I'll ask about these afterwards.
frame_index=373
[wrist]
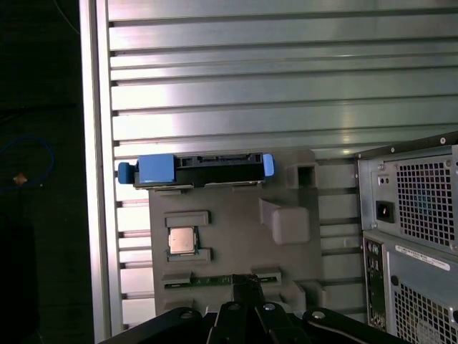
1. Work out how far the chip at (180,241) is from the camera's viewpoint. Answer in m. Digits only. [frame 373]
0.350
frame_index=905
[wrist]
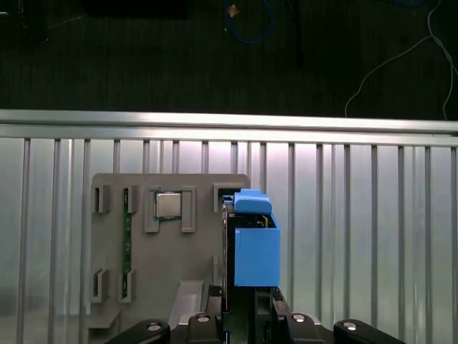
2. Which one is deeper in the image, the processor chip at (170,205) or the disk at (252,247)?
processor chip
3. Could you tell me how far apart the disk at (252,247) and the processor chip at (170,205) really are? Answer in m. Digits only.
0.257
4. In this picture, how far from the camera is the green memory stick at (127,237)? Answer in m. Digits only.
0.352
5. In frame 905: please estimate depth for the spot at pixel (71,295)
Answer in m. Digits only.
0.367
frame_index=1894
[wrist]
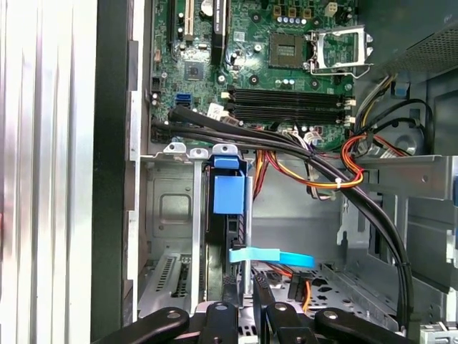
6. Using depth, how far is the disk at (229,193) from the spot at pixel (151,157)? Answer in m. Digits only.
0.059
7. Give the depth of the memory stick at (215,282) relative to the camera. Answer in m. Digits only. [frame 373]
0.357
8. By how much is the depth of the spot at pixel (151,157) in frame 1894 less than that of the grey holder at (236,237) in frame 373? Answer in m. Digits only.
0.170
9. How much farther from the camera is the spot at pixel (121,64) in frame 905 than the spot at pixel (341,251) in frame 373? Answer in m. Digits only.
0.792
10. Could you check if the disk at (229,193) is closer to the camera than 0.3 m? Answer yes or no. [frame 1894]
yes
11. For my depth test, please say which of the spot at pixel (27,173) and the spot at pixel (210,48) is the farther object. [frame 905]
spot at pixel (210,48)
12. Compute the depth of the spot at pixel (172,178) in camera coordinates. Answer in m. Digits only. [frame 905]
0.372
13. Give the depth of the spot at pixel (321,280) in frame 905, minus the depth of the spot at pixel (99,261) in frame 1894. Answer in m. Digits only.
0.212
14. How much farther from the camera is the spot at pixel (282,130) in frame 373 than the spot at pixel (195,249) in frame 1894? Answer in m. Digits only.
0.174
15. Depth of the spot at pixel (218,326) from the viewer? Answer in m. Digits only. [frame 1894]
0.092
